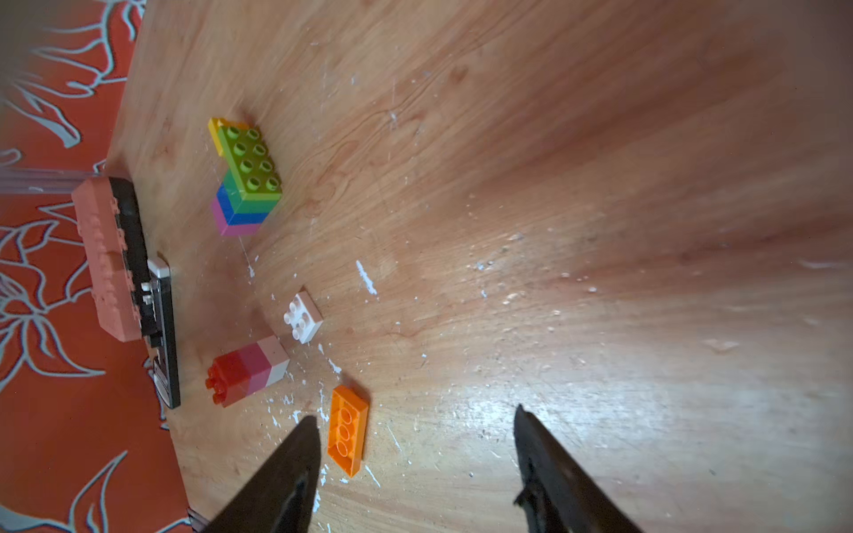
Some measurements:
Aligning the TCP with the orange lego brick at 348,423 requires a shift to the left.
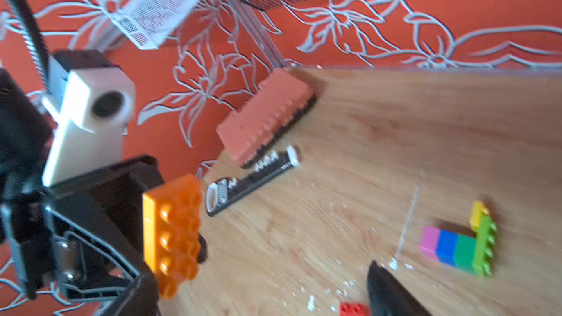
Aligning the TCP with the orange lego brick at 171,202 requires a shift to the left.
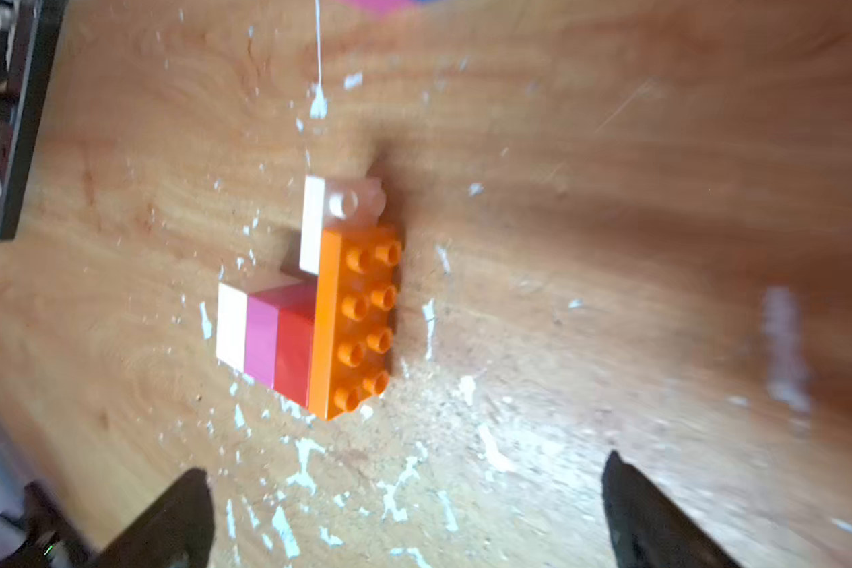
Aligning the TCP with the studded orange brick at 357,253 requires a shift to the left.
